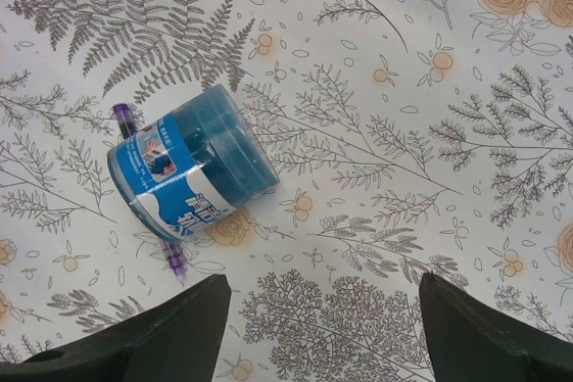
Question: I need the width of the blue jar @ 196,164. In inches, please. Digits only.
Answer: 2.8

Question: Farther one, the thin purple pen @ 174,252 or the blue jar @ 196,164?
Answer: thin purple pen

